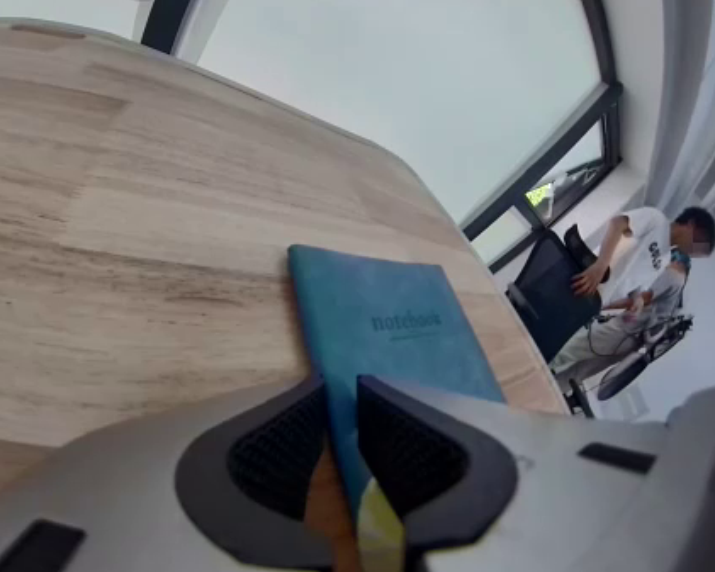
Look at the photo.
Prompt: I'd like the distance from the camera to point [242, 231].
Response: 138 mm

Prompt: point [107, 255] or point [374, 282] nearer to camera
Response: Point [107, 255]

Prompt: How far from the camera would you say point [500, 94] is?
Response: 812 mm

